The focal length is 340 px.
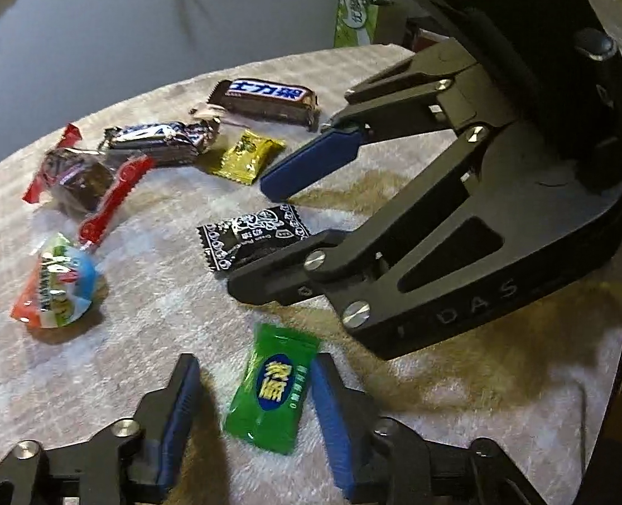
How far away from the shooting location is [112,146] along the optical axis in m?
0.175

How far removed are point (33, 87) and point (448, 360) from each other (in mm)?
704

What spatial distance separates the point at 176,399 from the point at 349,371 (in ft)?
0.220

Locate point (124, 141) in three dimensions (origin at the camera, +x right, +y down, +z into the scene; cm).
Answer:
(-10.9, -6.9, 17.7)

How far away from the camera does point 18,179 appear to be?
174mm

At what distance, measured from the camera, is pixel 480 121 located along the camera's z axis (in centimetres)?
8.7

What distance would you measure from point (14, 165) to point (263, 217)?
0.681 ft

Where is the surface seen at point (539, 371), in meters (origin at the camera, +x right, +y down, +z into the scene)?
(0.115, 0.055, 0.135)

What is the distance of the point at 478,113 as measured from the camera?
3.47 inches

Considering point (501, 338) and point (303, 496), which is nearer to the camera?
point (303, 496)

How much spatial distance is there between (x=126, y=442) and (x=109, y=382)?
59 mm

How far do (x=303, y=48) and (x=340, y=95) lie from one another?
2.142 ft

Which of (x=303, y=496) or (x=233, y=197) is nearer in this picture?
(x=303, y=496)

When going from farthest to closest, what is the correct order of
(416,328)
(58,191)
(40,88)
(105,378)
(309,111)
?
1. (40,88)
2. (309,111)
3. (58,191)
4. (105,378)
5. (416,328)

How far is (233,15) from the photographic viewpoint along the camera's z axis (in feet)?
1.981

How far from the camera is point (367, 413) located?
0.087 meters

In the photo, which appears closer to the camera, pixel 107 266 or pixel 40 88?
pixel 107 266

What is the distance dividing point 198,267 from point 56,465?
10.7 centimetres

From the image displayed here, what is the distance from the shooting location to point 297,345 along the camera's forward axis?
0.125 meters

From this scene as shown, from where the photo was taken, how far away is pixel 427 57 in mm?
129

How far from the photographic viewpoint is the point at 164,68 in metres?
0.589

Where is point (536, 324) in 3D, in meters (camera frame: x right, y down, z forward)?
(0.122, 0.035, 0.152)

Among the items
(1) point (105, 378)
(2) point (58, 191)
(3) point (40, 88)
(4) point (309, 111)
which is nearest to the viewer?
(1) point (105, 378)
